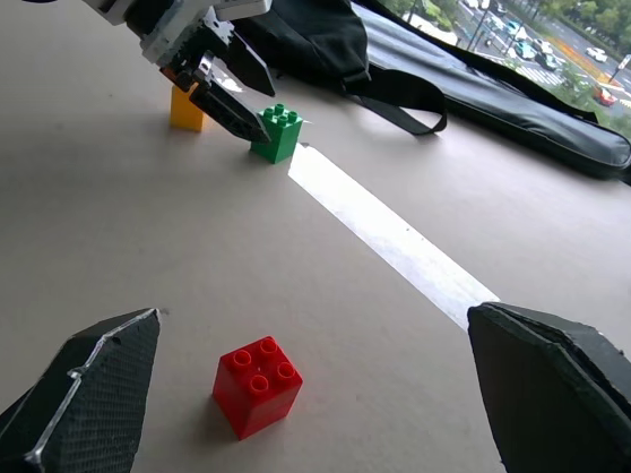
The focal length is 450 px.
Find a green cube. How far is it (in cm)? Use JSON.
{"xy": [278, 132], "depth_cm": 37.6}
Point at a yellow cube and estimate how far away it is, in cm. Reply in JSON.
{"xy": [188, 110], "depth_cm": 39.4}
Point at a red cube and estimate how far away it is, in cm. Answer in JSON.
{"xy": [258, 388], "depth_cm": 19.7}
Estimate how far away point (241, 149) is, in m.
0.398
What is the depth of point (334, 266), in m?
0.316
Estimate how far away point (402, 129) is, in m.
0.518
